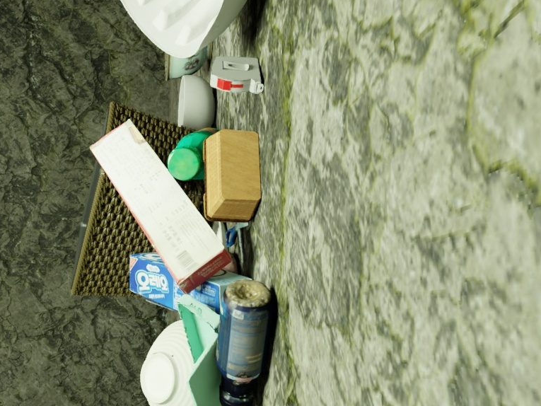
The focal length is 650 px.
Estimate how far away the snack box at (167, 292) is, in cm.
88.3
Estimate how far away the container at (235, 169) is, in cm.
80.5
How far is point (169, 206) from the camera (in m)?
0.845
